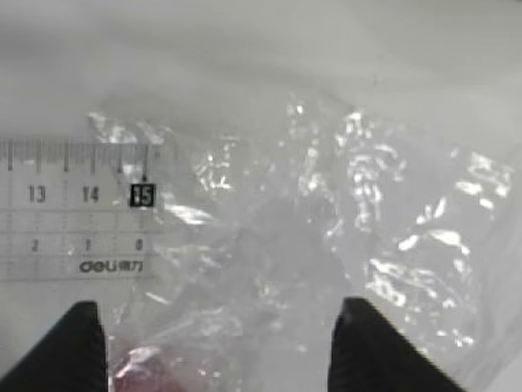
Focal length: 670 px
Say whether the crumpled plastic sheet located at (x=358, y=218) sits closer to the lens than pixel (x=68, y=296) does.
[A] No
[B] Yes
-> A
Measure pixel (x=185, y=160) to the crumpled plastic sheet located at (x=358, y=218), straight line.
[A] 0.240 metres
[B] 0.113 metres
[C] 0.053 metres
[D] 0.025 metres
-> C
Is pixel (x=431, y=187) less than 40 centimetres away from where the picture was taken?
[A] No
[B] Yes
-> B
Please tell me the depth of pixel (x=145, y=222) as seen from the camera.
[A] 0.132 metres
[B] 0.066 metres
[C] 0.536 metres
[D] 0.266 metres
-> A
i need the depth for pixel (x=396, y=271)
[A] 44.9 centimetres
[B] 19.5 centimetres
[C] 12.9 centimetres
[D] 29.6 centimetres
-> B
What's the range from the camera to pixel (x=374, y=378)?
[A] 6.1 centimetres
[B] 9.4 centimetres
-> B
